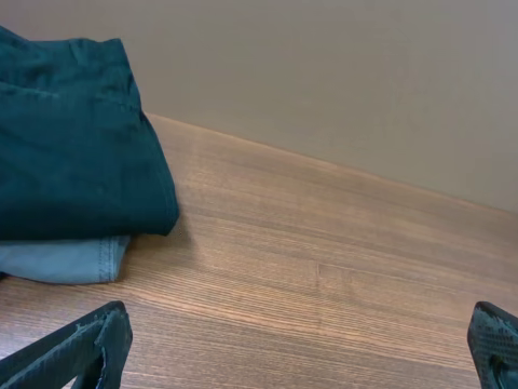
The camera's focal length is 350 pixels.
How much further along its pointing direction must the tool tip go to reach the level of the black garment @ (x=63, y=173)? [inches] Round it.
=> around 7 in
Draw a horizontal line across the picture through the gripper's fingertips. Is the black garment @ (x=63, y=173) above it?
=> yes
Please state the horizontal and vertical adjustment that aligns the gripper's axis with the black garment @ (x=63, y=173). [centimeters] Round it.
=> left 18 cm, down 3 cm
